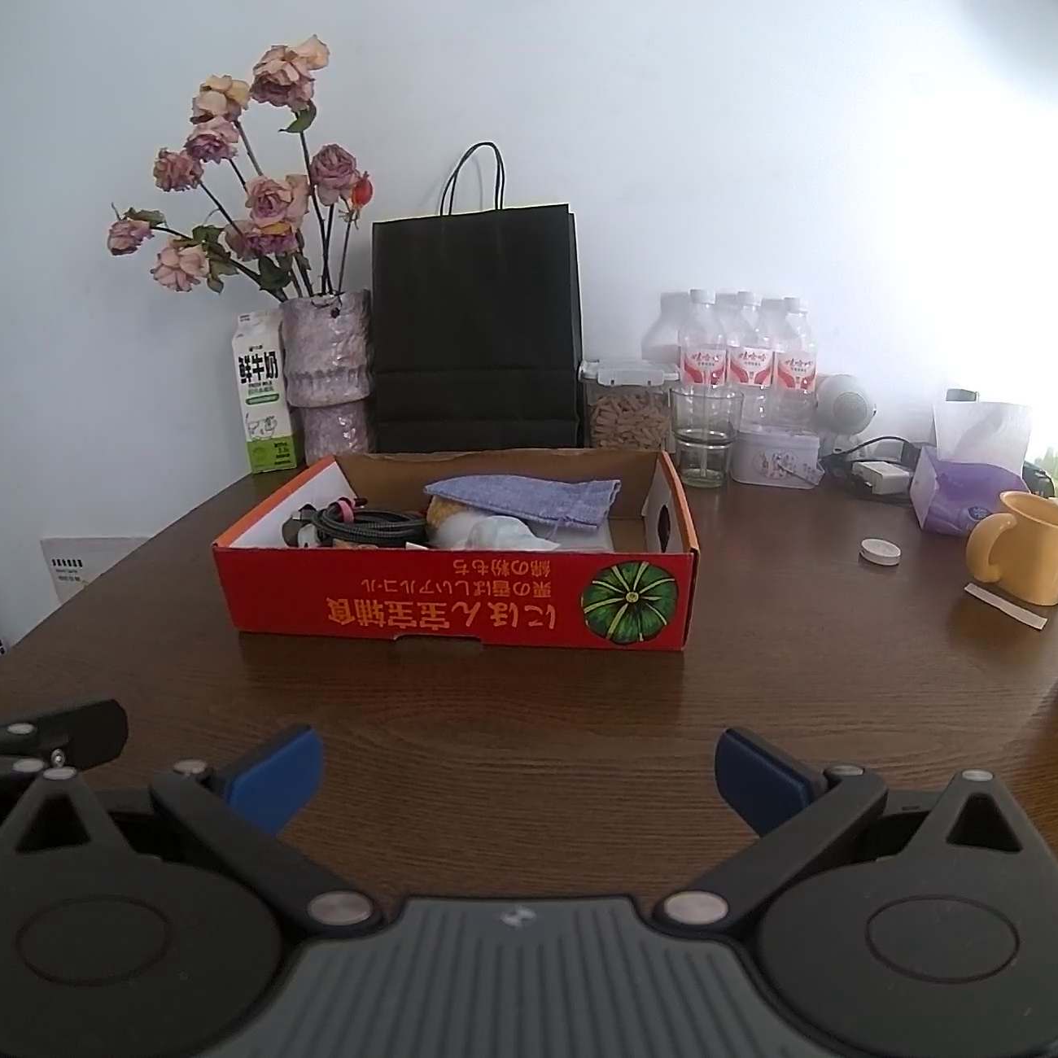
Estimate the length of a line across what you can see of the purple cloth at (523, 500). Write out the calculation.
True size ≈ 14.7 cm
Opposite edges: (429, 496), (611, 504)
Size in the image = √((611 - 429)² + (504 - 496)²) = 182 px
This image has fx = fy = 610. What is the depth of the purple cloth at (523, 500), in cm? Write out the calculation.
Depth = focal length · true size / size in the image = 610 · 14.7 / 182 = 49.3 cm
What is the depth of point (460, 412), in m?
0.724
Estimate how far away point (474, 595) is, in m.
0.378
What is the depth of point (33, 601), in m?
1.207
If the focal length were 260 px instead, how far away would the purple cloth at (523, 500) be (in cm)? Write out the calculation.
Depth = focal length · true size / size in the image = 260 · 14.7 / 182 = 21.0 cm
